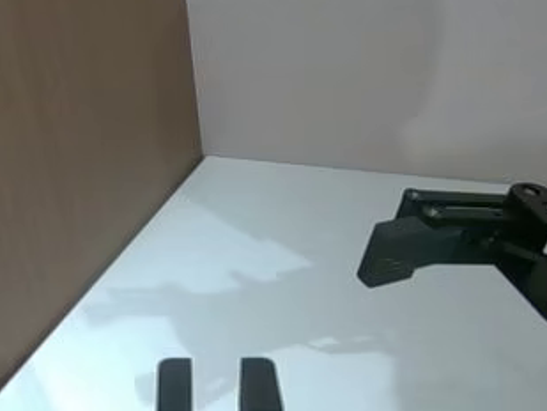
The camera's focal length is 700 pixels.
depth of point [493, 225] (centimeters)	22.9
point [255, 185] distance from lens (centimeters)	79.9
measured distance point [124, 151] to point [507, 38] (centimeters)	37.2
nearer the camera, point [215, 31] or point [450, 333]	point [450, 333]
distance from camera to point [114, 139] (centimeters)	64.4
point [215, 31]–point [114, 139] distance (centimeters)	18.5
